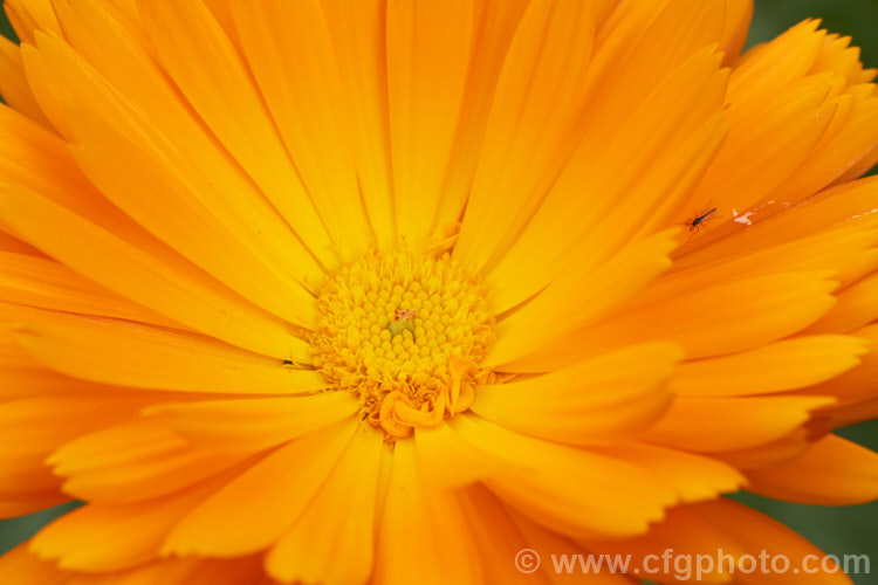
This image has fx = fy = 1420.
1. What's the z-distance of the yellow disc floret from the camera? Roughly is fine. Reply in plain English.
Looks like 12 cm.
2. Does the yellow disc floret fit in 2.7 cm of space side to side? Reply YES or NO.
YES
